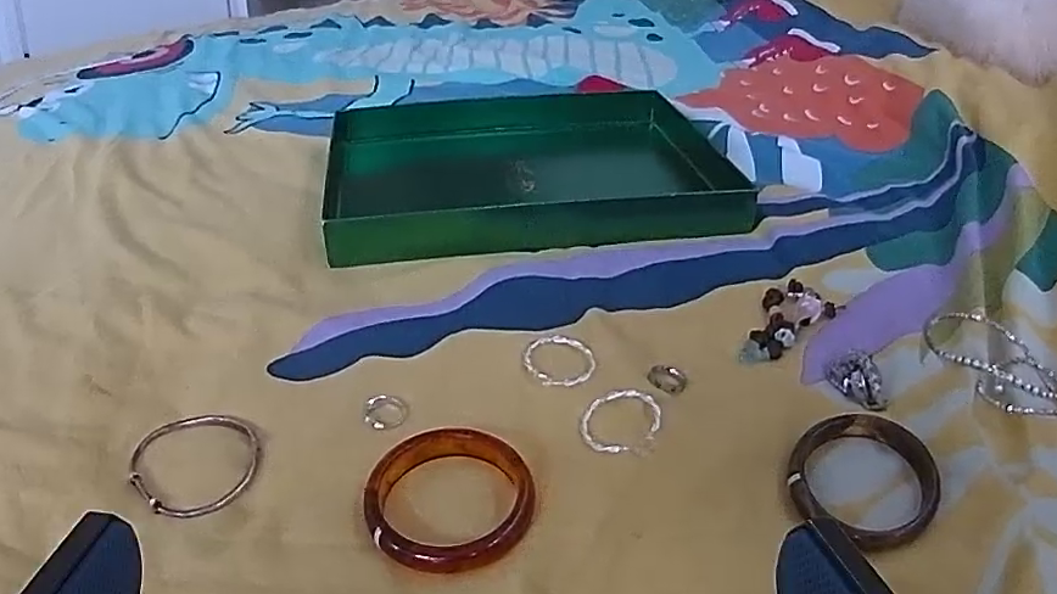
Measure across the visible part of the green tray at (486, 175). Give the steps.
Actual size ≈ 31.5 cm
Edges: (325, 189), (722, 155)
Size in the image = √((722 - 325)² + (189 - 155)²) = 398 px
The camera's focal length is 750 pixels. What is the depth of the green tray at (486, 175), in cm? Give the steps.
Distance from the camera = focal length · actual size / size in the image = 750 · 31.5 / 398 = 59.4 cm
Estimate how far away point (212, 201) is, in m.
0.585
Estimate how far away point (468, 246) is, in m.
0.488
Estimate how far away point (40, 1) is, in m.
2.205
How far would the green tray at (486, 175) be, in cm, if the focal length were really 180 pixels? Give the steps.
Distance from the camera = focal length · actual size / size in the image = 180 · 31.5 / 398 = 14.2 cm
